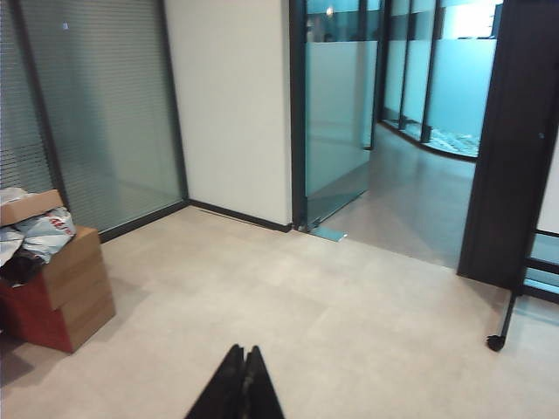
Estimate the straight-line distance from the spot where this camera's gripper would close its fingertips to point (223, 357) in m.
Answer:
1.660

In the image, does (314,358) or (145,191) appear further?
(145,191)

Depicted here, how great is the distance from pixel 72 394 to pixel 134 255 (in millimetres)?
1073

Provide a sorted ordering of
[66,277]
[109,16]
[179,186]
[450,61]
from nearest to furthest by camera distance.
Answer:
[66,277], [109,16], [179,186], [450,61]

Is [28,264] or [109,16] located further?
[109,16]

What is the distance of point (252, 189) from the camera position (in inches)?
108.61

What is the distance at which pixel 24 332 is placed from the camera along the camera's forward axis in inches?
67.67

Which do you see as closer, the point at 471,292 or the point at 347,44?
the point at 471,292

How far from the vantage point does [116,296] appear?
2054mm

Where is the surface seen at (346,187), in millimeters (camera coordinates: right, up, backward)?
(485, 165, -3120)

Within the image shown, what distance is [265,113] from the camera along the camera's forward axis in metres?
2.461

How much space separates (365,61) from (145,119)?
1.645 m

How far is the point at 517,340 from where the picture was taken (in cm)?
170.7

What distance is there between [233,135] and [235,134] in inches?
0.76

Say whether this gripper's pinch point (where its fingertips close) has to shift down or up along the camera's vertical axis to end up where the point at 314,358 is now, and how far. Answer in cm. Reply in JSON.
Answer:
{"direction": "down", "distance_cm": 57.4}

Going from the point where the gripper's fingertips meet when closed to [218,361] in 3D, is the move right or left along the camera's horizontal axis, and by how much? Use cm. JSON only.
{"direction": "left", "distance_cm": 25.7}

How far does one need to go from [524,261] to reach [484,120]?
0.662 meters

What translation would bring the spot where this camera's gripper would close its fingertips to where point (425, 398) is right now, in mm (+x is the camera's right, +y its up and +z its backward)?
(515, -646, -1337)

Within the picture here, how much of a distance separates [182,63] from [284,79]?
0.837m

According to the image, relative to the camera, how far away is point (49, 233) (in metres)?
1.515

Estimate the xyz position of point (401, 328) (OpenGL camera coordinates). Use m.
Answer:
(0.522, -0.539, -1.783)

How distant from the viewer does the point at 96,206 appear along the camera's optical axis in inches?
100.01

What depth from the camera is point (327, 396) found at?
1447 mm

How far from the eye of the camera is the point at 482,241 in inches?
80.57

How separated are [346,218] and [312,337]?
4.278 feet

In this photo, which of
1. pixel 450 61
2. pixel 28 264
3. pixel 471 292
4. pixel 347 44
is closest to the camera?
pixel 28 264

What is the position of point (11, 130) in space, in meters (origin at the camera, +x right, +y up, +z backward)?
(-1.387, 0.395, -2.025)
